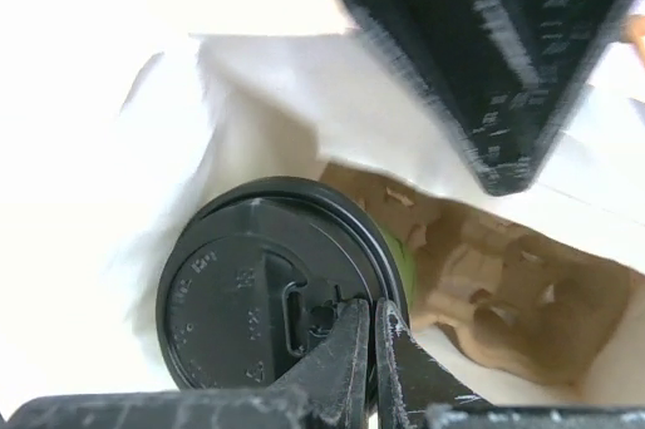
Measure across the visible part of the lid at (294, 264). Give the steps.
Physical span ~ 8.1 cm
Opposite edges: (158, 333), (374, 224)
Span in pixels = sqrt((374 - 158)**2 + (333 - 224)**2) = 242 px
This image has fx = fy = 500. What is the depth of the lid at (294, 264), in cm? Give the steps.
Depth = focal length * physical span / span in pixels = 500 * 8.1 / 242 = 16.7 cm
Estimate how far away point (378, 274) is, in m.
0.151
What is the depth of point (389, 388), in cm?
8.1
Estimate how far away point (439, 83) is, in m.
0.111
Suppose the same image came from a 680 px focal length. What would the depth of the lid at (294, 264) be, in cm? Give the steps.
Depth = focal length * physical span / span in pixels = 680 * 8.1 / 242 = 22.8 cm
